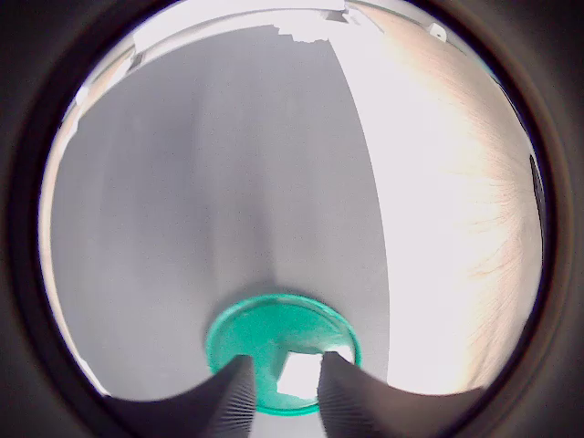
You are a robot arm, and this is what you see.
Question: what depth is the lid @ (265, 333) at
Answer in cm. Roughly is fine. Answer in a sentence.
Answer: The distance from the camera to the lid @ (265, 333) is 12 centimeters.

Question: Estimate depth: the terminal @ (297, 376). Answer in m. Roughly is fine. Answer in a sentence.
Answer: The terminal @ (297, 376) is at a depth of 0.12 meters.

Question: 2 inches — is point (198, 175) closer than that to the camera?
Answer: no

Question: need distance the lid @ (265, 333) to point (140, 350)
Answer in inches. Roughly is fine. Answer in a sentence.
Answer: The real-world distance between the lid @ (265, 333) and point (140, 350) is approximately 4 inches.

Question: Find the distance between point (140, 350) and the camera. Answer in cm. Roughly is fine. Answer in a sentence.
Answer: The z-distance from the camera to point (140, 350) is 12 centimeters.

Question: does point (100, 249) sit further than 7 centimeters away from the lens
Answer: yes

